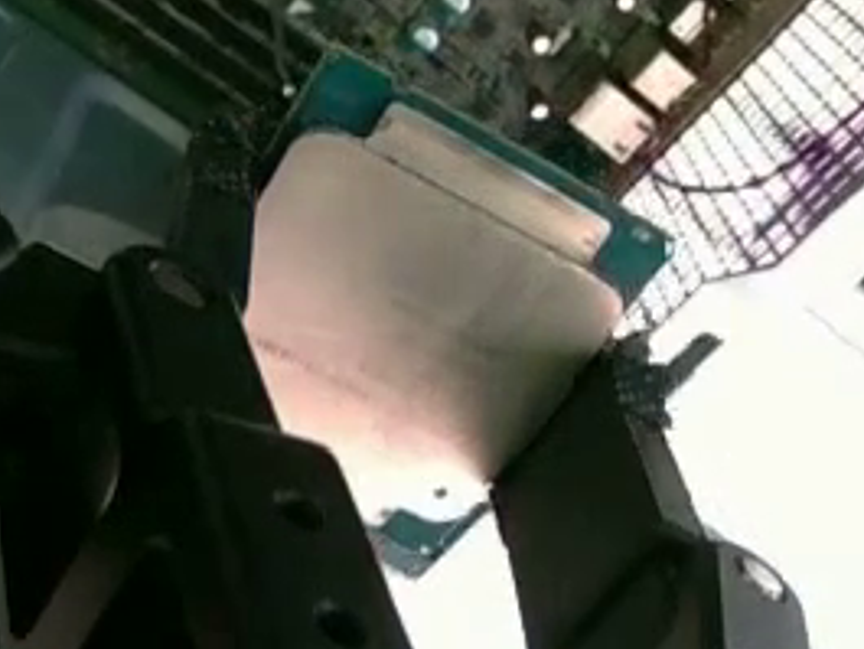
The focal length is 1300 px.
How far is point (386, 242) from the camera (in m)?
0.141
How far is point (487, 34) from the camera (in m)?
0.404
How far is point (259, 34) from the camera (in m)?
0.404
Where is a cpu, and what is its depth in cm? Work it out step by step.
Pixel: (428, 285)
Edges: (254, 219), (563, 396)
Size in pixels = √((563 - 254)² + (396 - 219)²) = 356 px
True size ≈ 4.1 cm
Depth = focal length × true size / size in pixels = 1300 × 4.1 / 356 = 15.0 cm
